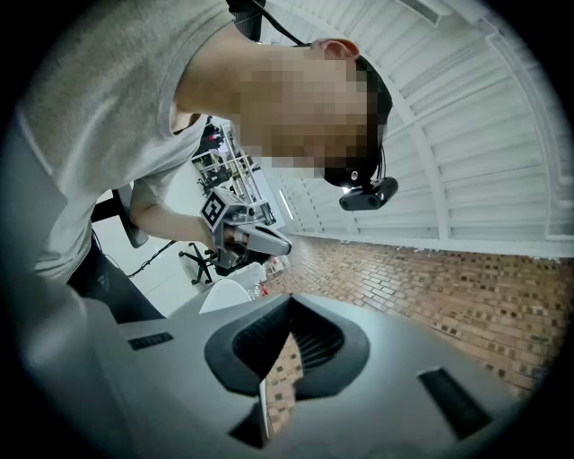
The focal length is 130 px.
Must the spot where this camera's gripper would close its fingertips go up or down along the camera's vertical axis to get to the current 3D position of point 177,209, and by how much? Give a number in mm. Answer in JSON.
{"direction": "up", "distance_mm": 378}

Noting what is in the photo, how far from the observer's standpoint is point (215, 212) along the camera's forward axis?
23.0cm

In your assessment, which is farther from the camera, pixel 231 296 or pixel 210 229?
pixel 231 296

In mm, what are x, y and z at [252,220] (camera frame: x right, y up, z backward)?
(-75, 14, -280)

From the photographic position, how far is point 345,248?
2.153 m

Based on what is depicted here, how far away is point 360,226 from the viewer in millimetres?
2563

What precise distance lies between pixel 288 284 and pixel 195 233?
1765 mm

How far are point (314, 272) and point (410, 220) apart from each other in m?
1.581

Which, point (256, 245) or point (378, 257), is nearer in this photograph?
point (256, 245)

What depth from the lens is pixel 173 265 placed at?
1.199 m

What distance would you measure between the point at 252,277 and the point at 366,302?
1608mm

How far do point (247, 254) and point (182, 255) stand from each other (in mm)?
1715

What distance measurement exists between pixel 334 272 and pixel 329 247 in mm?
953

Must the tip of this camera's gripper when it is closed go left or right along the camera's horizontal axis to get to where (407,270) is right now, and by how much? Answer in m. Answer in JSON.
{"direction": "right", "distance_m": 1.121}

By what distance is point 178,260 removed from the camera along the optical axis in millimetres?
1322

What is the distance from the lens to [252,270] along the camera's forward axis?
2026 mm

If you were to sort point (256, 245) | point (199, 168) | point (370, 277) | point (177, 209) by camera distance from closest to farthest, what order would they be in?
point (256, 245) → point (370, 277) → point (177, 209) → point (199, 168)

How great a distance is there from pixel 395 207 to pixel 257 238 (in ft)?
7.338

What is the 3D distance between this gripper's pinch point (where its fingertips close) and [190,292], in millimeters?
1730

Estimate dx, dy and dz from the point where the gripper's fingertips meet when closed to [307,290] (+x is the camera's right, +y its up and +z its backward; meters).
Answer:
(0.235, -0.688, -1.402)

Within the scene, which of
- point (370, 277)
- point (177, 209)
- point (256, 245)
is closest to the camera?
point (256, 245)

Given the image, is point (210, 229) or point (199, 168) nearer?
point (210, 229)

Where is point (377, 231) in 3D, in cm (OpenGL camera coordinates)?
(163.0, -7.6, -221.0)

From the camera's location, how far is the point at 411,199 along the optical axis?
1412 mm

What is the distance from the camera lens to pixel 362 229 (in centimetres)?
255.3

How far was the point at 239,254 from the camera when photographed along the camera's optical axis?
25.7 centimetres

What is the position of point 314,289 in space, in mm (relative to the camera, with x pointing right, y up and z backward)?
(305, -711, -1464)
